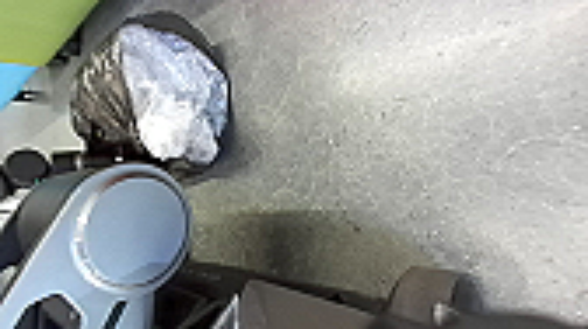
**Question:** From what you can see, is the round grey disc too wide to fit between fingers opened to 6.4 centimetres?
**Answer:** Yes.

**Question:** So to get the round grey disc to the trash bag at pixel (148, 103), are we moving it closer to the camera or farther from the camera?
**Answer:** Farther.

**Question:** To head to the round grey disc, should the trash bag at pixel (148, 103) move down or up in the image?
**Answer:** Down.

**Question:** Tell me: right or left, which way does the trash bag at pixel (148, 103) have to move to be centred across the width of the photo?
**Answer:** Right.

**Question:** Which horizontal direction should the round grey disc be moved so that it is in the centre of the image, not off to one side?
**Answer:** Right.

